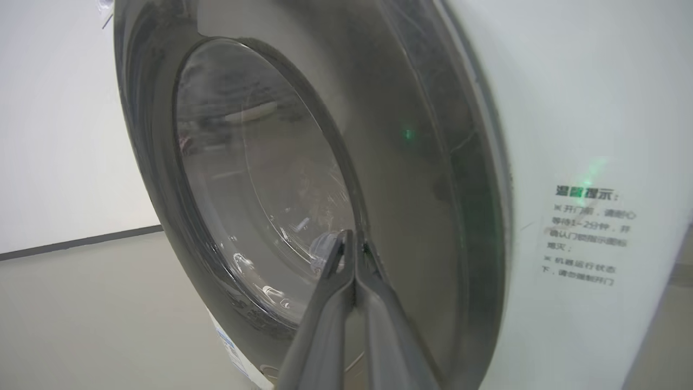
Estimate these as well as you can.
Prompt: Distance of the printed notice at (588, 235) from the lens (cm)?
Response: about 9.8 cm

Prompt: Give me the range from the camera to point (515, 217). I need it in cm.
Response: about 11.3 cm

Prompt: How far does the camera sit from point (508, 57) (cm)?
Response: about 9.5 cm

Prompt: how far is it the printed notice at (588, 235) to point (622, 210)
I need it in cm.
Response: about 1.5 cm

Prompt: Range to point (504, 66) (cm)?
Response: about 9.7 cm

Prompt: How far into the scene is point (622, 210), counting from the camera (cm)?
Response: about 8.9 cm

